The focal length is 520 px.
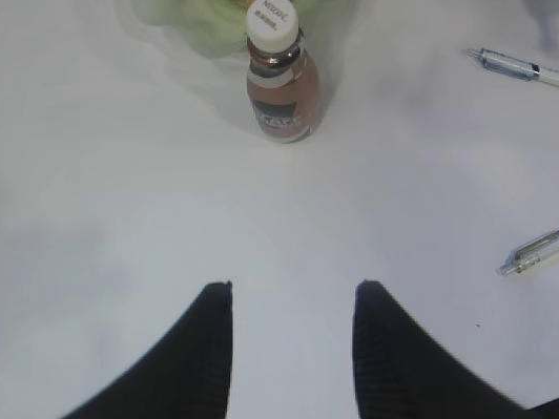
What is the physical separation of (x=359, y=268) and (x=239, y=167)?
0.452 ft

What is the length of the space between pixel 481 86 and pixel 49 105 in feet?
1.312

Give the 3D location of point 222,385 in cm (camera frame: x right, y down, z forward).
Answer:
(-1.1, 3.5, 10.6)

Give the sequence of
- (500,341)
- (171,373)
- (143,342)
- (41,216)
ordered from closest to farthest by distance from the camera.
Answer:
1. (171,373)
2. (500,341)
3. (143,342)
4. (41,216)

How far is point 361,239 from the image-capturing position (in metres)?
0.439

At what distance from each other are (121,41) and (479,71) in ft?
1.107

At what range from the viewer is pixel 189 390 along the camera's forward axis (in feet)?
0.252

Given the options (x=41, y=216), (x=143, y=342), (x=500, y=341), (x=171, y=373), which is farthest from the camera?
(x=41, y=216)

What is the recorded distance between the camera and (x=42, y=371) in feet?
1.461

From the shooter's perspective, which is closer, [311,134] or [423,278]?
[423,278]

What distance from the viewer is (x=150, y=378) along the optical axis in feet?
0.263

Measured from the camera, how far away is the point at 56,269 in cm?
46.1

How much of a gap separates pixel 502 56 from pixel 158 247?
1.143 feet

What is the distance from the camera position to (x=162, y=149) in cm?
47.3

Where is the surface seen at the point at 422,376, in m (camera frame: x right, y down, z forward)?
(0.022, 0.026, 0.081)

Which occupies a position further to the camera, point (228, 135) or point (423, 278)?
point (228, 135)

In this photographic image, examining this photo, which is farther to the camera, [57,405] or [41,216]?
[41,216]

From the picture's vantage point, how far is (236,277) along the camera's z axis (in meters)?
0.443

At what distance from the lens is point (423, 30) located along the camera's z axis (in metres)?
0.471

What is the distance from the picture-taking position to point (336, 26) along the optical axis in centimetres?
48.1

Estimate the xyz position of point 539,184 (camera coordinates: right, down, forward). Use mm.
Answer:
(218, -21, 434)

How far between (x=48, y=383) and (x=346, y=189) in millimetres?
298

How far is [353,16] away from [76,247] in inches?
13.01
